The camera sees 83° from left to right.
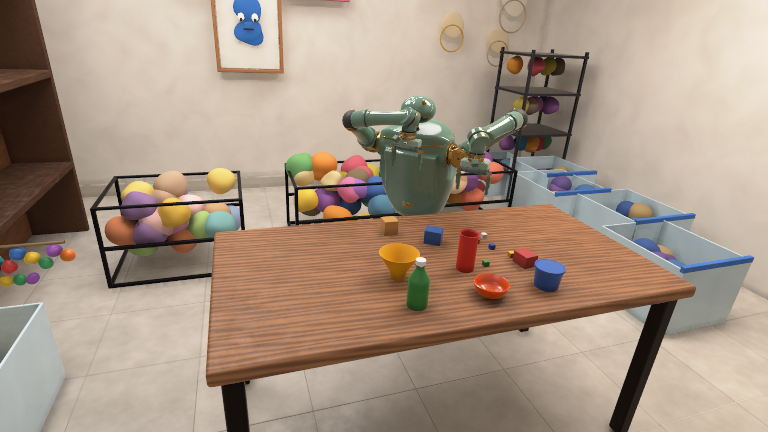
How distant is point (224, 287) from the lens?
1.434m

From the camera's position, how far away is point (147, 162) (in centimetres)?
418.2

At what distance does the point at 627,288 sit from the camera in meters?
1.561

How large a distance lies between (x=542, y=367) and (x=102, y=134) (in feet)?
13.520

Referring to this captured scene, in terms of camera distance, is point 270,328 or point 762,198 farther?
point 762,198

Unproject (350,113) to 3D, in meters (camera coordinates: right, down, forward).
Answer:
(-0.149, -0.456, 1.920)

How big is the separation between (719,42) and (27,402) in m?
4.611

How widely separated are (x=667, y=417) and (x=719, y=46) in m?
2.737

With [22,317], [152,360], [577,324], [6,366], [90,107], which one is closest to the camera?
[6,366]

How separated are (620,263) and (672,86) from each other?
262.5cm

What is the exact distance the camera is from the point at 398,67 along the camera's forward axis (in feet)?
15.061

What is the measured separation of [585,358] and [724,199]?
1919 mm

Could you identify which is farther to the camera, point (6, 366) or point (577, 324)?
point (577, 324)

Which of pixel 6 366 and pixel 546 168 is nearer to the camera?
pixel 6 366

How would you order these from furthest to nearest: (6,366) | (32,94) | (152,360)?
(32,94), (152,360), (6,366)

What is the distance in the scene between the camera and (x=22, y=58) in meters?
2.889

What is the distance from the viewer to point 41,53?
2910 mm

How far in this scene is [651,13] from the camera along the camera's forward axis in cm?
367.5

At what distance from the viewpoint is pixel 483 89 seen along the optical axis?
5.003 metres

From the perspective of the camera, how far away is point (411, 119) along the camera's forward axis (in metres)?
1.780

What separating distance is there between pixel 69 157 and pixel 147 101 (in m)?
1.008

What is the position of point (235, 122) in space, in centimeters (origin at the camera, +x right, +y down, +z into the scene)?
(-147.6, -92.9, 429.2)

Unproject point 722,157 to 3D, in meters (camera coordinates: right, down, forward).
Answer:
(2.529, -0.437, 3.227)
